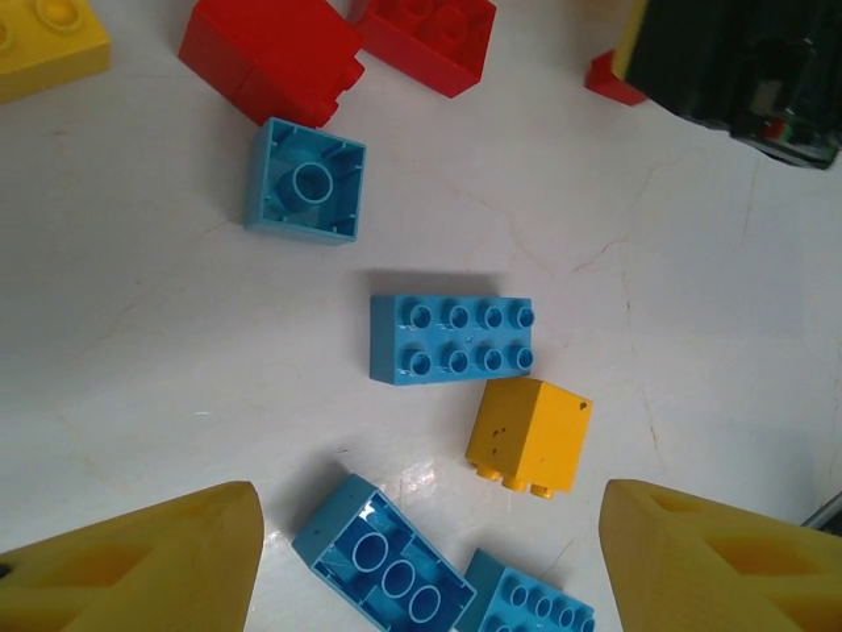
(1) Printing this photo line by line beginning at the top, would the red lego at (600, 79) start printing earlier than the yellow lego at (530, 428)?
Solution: Yes
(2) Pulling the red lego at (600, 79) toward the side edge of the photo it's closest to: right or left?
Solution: Right
